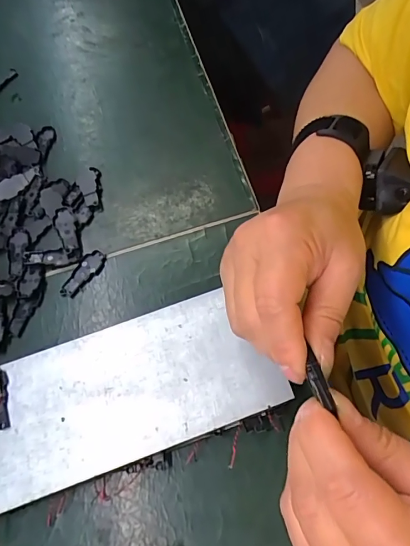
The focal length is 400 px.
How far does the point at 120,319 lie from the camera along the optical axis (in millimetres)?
290

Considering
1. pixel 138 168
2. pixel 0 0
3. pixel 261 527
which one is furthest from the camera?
pixel 0 0

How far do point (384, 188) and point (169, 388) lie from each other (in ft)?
0.614

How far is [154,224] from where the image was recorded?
314 mm

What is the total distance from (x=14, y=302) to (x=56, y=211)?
2.91 inches

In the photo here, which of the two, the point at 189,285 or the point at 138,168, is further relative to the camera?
the point at 138,168

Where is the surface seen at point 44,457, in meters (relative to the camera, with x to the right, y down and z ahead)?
(-0.088, 0.101, 0.248)

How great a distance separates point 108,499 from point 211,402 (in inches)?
3.06

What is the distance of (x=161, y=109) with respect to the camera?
1.160 feet

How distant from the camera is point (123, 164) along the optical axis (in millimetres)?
343

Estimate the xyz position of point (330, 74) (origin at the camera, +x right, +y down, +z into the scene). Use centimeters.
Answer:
(10.7, -16.9, 31.3)

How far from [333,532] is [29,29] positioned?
522mm

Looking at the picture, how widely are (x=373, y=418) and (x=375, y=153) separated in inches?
7.59

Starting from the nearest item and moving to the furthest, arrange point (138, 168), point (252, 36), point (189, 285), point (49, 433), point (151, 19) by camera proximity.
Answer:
point (49, 433) → point (189, 285) → point (138, 168) → point (151, 19) → point (252, 36)

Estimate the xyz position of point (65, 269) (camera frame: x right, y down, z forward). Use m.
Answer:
(-0.102, -0.005, 0.310)

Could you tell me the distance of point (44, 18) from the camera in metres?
0.439

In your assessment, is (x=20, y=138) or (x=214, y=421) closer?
(x=214, y=421)

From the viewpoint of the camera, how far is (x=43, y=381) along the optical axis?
0.869ft

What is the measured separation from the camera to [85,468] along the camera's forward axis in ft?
0.793

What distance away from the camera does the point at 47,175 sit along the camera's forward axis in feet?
1.111

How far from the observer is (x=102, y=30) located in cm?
41.3

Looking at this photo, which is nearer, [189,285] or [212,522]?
[212,522]

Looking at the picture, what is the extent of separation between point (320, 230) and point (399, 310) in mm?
83
